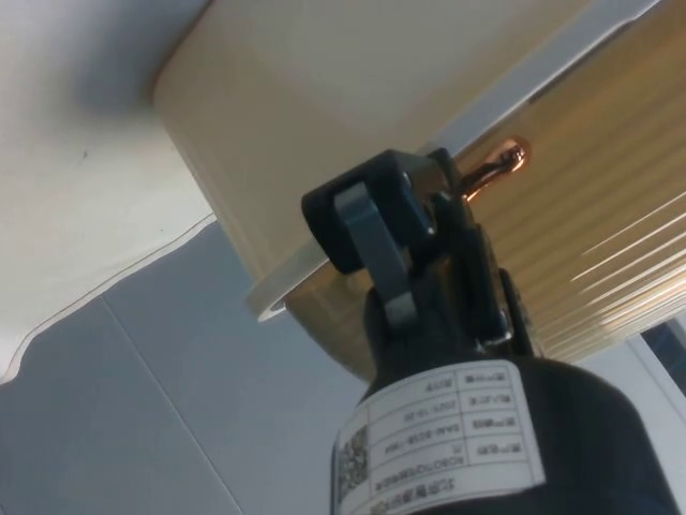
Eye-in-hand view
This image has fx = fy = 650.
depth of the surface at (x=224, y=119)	324 millimeters
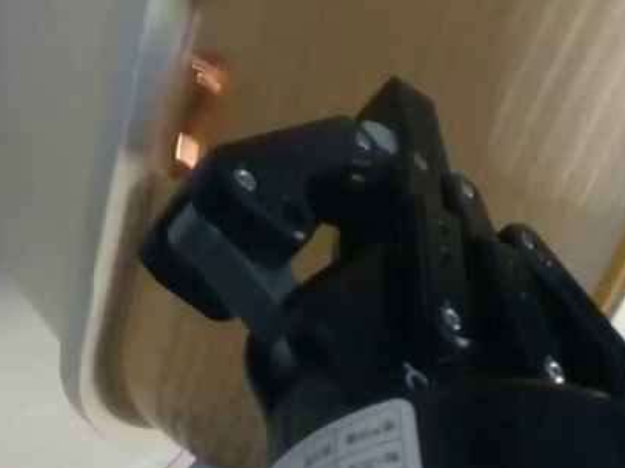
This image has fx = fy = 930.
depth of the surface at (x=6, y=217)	388 millimeters
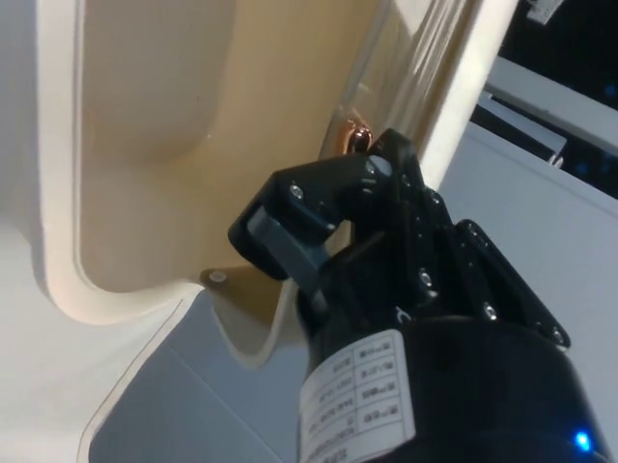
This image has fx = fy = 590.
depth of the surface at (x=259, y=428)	1362 millimeters
